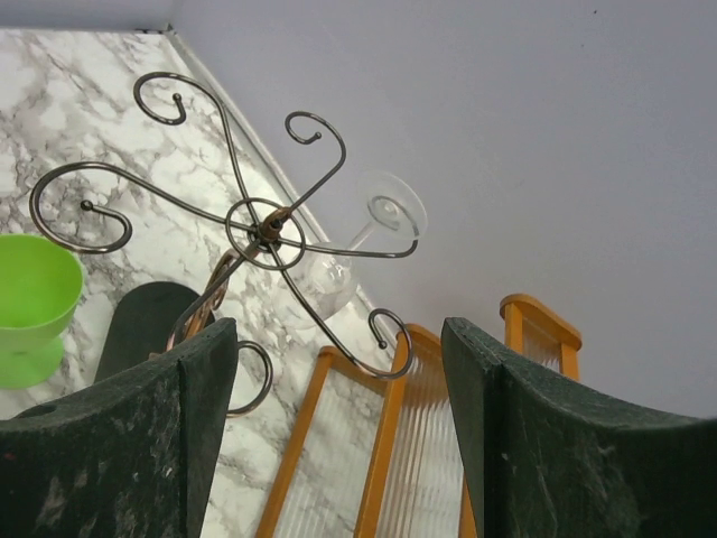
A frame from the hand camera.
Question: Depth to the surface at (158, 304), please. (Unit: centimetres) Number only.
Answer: 53.7

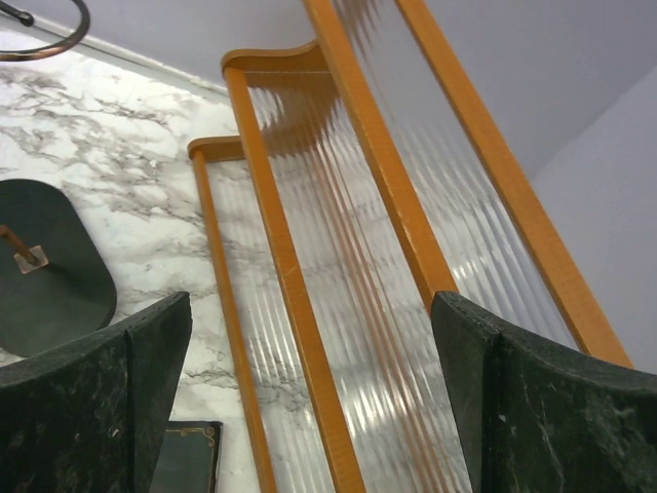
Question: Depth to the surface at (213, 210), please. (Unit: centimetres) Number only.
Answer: 49.9

